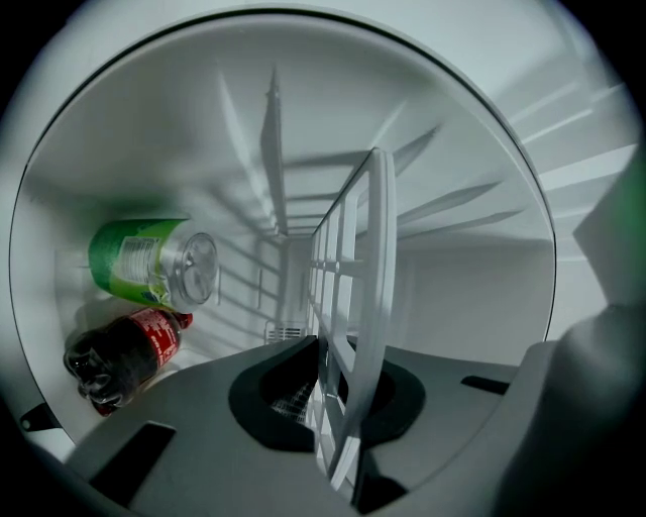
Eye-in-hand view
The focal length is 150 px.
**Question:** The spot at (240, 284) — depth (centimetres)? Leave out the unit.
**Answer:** 20.2

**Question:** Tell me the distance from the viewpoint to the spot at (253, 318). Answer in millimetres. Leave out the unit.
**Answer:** 204

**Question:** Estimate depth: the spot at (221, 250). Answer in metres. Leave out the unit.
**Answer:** 0.193

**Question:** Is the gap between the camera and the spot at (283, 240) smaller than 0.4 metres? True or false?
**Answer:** true

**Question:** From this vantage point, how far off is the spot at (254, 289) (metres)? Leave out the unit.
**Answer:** 0.206

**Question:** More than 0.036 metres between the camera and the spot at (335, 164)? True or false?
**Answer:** true

